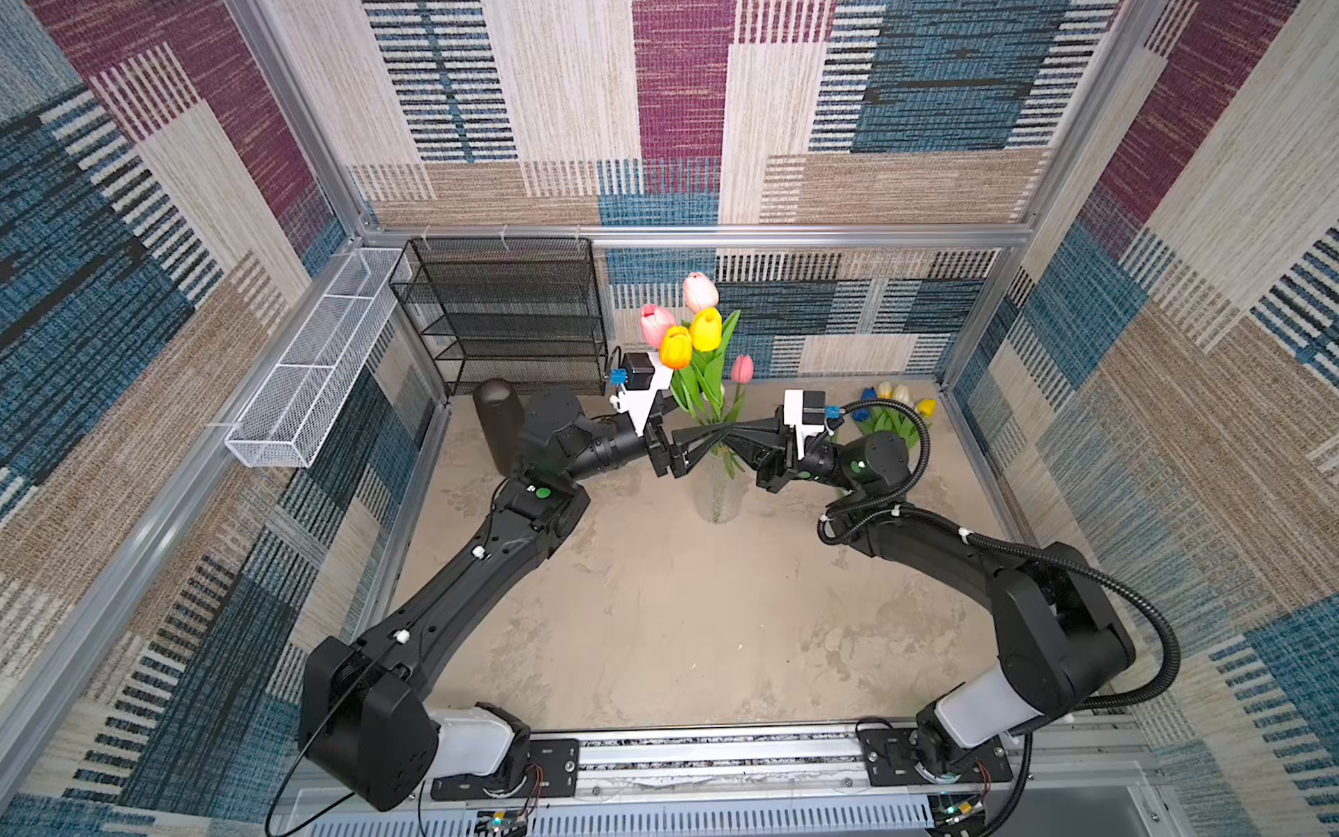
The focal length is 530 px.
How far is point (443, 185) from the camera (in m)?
0.905
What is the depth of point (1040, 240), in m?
0.978
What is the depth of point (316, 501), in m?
0.831
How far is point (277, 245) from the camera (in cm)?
76.8
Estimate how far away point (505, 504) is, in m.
0.554
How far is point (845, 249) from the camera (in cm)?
103.7
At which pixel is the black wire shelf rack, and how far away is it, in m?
(524, 313), 1.130 m
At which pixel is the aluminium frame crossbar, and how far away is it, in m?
(1012, 236), 0.992 m
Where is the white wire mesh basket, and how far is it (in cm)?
(283, 420), 71.4 cm
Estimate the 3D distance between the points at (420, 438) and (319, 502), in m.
0.350
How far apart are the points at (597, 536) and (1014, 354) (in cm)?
89.1
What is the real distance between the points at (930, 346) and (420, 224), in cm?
110.5
